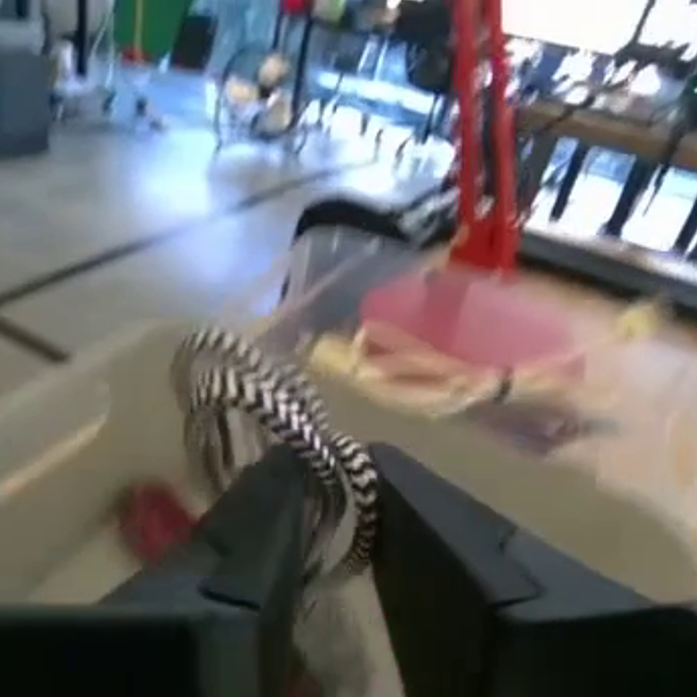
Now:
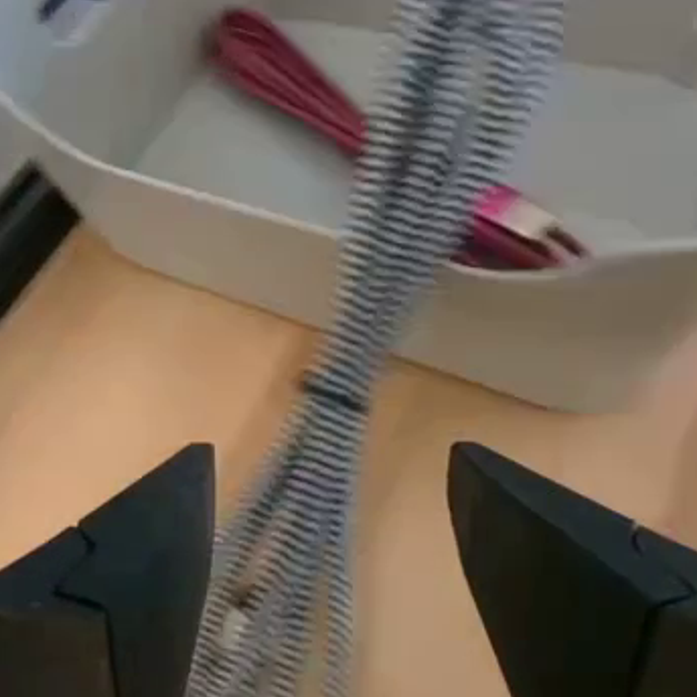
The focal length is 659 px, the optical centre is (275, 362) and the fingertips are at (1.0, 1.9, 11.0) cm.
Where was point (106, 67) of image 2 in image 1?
[20, 520]
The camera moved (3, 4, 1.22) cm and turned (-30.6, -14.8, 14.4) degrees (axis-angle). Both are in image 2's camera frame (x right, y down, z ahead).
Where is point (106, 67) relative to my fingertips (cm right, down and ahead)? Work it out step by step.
In image 1: (20, 520)
Lens distortion: small
Without the rotation = (20, 520) rotated by (30.6, 14.8, -14.4) degrees = (204, 197)
Disparity in y = 197 - 67 = 130 px
Pixels from centre = 197 - 362 = -165 px
Depth = (focal length · move down - pixels from centre · move ahead) / disparity = (659 · 4 - (-165) · 1.22) / 130 = (2636 - (-201.3)) / 130 = 2837.3 / 130 = 21.8 cm
Right of the camera = (x - centre x) · depth / focal length = (106 - 275) · 21.8 / 659 = -5.6 cm
Down from the camera = (y - centre y) · depth / focal length = (67 - 362) · 21.8 / 659 = -9.8 cm
Offset = (right, down, depth) - fingertips = (-5.6, -9.8, 21.8) - (1.0, 1.9, 11.0) = (-6.6, -11.7, 10.8) cm
Between the fingers? no
